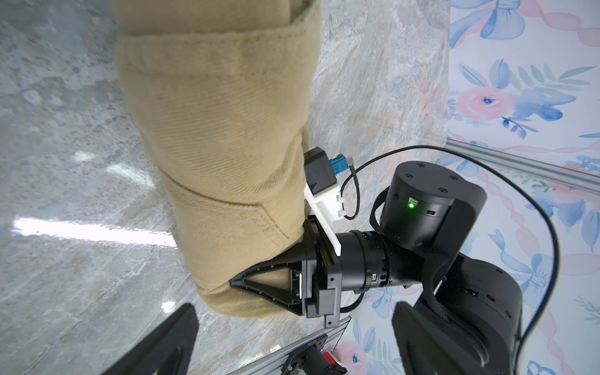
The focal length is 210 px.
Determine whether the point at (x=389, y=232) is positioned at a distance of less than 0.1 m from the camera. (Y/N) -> N
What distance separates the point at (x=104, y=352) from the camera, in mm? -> Approximately 184 mm
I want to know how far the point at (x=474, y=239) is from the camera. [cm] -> Approximately 67.2 cm
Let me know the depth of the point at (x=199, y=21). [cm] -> Approximately 6.9 cm
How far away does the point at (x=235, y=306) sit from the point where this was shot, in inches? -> Approximately 7.9 in
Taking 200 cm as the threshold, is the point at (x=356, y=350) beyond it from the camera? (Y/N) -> N
